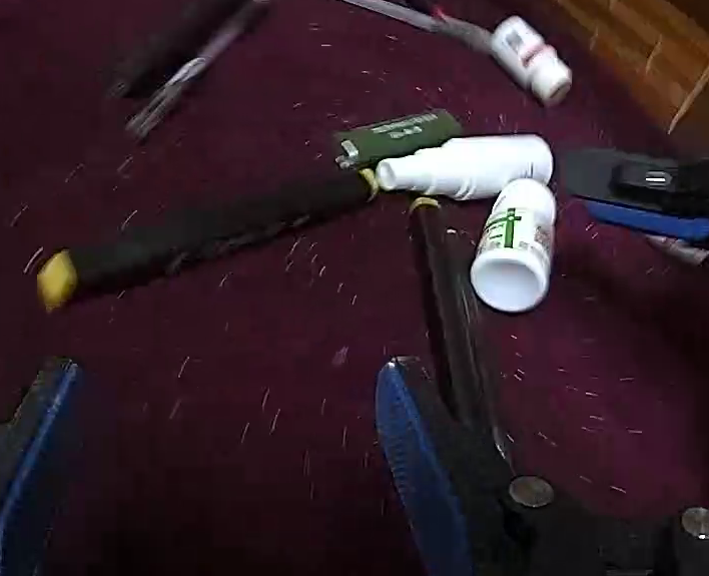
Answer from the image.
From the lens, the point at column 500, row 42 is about 39.2 centimetres away.
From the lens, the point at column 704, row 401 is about 29.0 centimetres away.
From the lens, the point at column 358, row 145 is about 28.2 centimetres away.
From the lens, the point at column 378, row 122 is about 31.8 centimetres away.
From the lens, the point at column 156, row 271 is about 21.1 centimetres away.
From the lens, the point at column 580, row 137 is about 39.4 centimetres away.
